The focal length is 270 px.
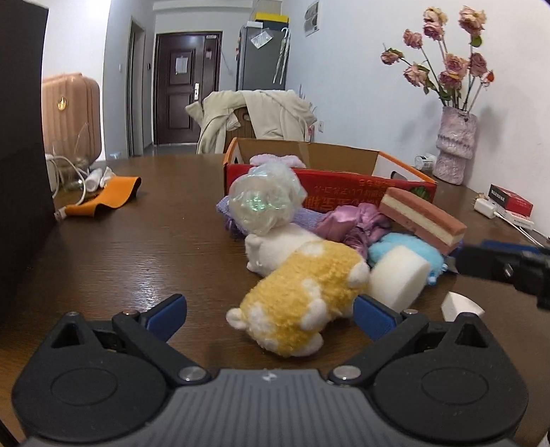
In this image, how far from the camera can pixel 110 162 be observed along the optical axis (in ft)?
1.928

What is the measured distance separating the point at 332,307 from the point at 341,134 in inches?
64.61

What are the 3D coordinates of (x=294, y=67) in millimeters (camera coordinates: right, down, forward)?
(209, -1656, 2469)

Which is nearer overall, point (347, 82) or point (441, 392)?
point (441, 392)

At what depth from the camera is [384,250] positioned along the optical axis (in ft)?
0.832

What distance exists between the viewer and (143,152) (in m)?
3.790

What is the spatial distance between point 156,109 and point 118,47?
76.35 inches

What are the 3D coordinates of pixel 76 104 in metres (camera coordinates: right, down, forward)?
(-0.410, -0.252, 0.393)

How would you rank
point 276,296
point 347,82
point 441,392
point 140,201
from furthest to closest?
point 347,82, point 140,201, point 276,296, point 441,392

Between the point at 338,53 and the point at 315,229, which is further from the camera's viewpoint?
the point at 338,53

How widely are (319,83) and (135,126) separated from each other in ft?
9.718

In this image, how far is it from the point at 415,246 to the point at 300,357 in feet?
0.539

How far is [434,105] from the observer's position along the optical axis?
0.817 metres

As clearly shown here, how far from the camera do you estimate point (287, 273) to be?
0.170 m

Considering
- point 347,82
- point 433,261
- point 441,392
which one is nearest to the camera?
point 441,392

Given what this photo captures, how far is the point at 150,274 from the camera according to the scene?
23.1cm

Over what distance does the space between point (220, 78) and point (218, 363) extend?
4.795m

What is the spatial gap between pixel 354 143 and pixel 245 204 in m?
1.432

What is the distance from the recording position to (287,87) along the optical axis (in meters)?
2.725

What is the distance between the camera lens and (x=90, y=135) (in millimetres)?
466

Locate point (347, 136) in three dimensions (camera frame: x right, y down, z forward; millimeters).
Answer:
(451, -541, 1540)

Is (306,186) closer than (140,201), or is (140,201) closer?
(306,186)

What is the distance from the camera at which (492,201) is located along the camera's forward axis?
0.531 meters
